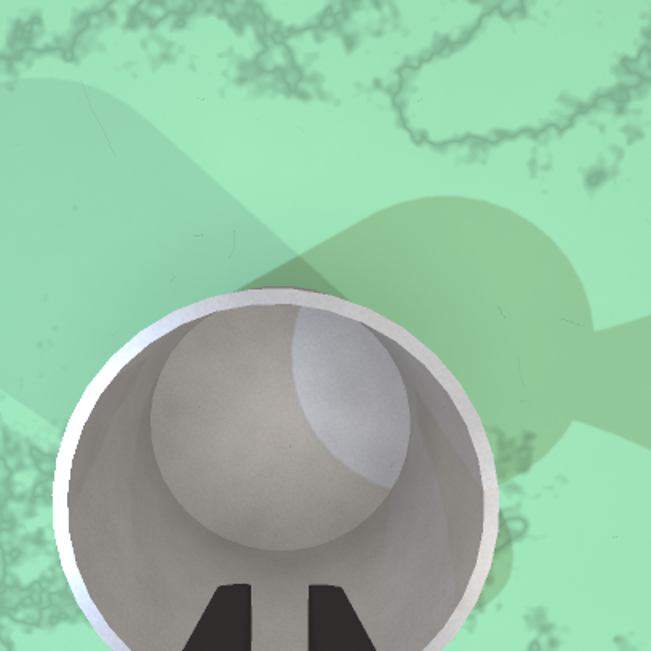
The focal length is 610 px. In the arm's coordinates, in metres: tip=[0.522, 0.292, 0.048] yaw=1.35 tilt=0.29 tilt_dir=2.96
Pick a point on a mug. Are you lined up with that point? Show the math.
Mug: pixel (275, 488)
Spot straight below the gripper: (283, 462)
Gap right in the picture ≈ -0.002 m
Gap up in the picture ≈ -0.009 m
Picture right, in the arm's axes = (cos(yaw), sin(yaw)) = (cos(1.35), sin(1.35)) = (0.219, 0.976)
Picture up, in the arm's axes = (-sin(yaw), cos(yaw)) = (-0.976, 0.219)
Move = gap right × picture right + gap up × picture up = -0.002 × (0.219, 0.976) + (-0.009) × (-0.976, 0.219) = (0.008, -0.004) m
New position = tip + move = (0.522, 0.292) + (0.008, -0.004) = (0.530, 0.288) m
Length of the move = √(0.008² + (-0.004)²) = 0.009 m
Lined up (within 0.02 m)? 0.009 < 0.02, so yes
